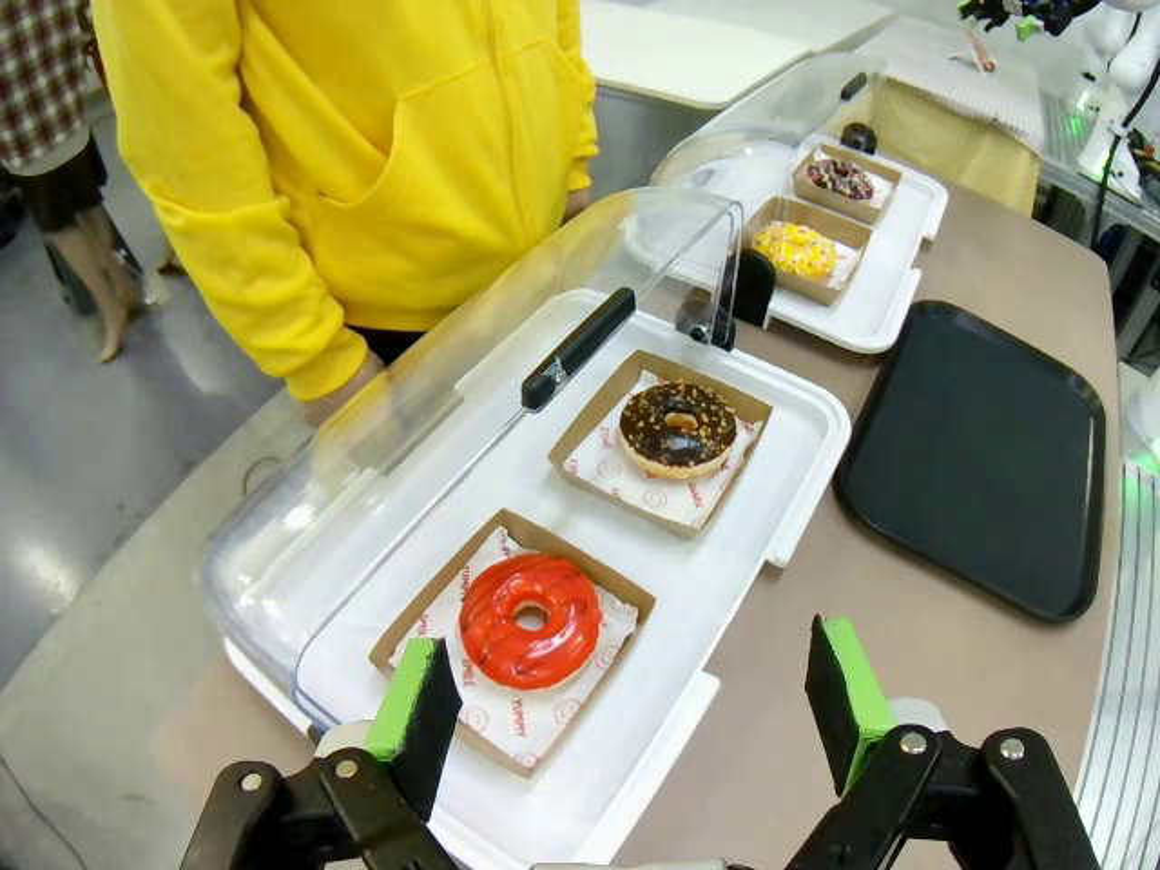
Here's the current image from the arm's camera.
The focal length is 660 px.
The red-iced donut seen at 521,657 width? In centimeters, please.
8.8 centimeters
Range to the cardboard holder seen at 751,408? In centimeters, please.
53.9 centimeters
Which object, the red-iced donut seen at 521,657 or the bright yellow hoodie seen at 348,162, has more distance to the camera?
the bright yellow hoodie
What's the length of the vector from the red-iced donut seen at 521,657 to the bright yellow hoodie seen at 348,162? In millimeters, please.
397 millimeters
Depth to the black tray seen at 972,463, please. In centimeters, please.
52.9 centimeters
